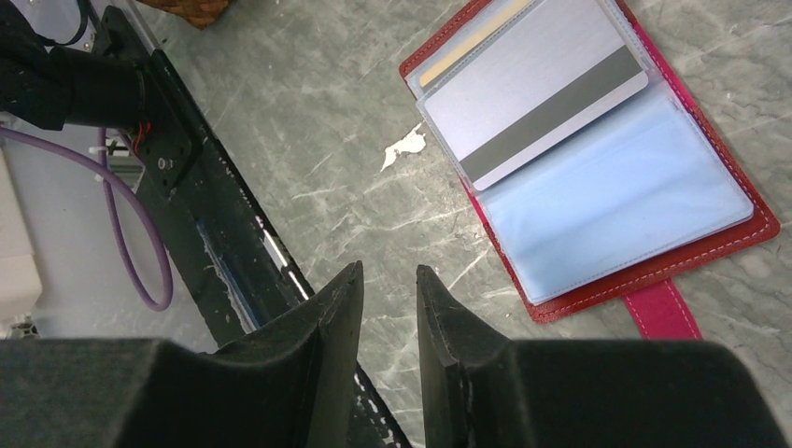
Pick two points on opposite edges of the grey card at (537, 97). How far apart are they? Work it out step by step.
Real span ~ 5.8 cm
Opposite edges: (495, 33), (564, 138)
Span in the image = sqrt((564 - 495)**2 + (138 - 33)**2) = 126 px
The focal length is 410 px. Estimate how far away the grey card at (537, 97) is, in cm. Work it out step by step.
Depth = focal length * real span / span in the image = 410 * 5.8 / 126 = 18.9 cm
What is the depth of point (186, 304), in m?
0.374
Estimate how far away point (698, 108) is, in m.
0.162
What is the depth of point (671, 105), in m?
0.162
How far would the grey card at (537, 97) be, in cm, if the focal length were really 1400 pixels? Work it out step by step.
Depth = focal length * real span / span in the image = 1400 * 5.8 / 126 = 64.4 cm
